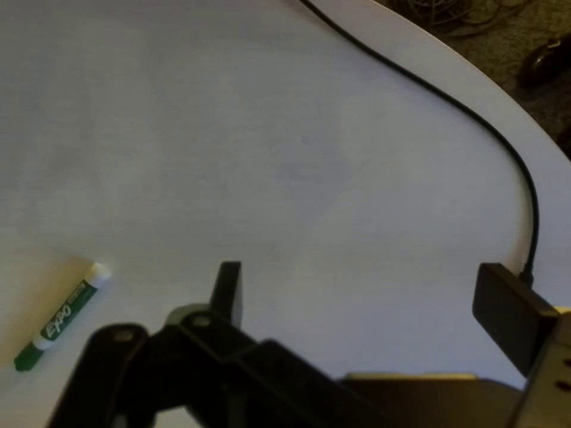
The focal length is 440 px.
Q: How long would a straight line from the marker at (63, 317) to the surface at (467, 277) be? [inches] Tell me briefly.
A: Close to 16.1 in.
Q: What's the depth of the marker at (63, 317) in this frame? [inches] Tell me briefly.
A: Roughly 15.8 in from the viewpoint.
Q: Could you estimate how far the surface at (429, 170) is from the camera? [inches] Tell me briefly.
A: Roughly 18.2 in.
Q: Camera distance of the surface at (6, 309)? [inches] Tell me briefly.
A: Around 16.2 in.
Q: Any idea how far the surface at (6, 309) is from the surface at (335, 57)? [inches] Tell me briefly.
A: Around 15.9 in.
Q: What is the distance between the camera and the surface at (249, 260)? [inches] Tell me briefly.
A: Estimated at 17.3 in.
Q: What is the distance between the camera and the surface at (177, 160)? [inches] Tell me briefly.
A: Roughly 16.7 in from the viewpoint.
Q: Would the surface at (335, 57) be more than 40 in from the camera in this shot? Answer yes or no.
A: No
